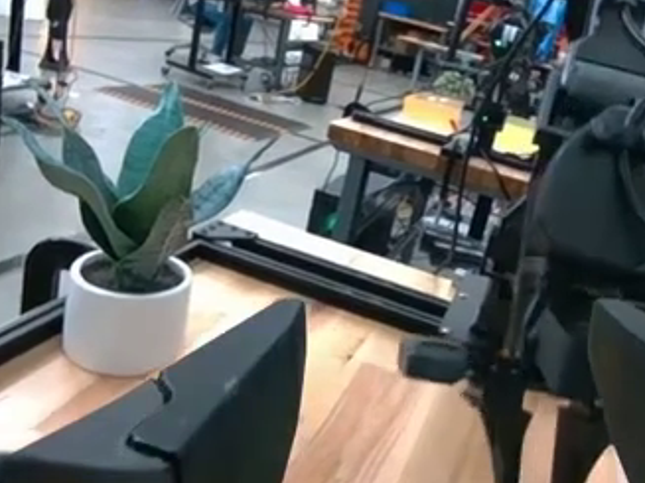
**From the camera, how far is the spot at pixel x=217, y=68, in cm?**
That's 551.9 centimeters.

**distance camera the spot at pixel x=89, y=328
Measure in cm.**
55.1 centimeters from the camera.

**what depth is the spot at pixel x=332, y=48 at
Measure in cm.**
513.3 centimeters.

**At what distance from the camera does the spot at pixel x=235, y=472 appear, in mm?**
Approximately 75 millimeters.

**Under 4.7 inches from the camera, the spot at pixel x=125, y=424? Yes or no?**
yes

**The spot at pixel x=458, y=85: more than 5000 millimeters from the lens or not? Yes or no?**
no

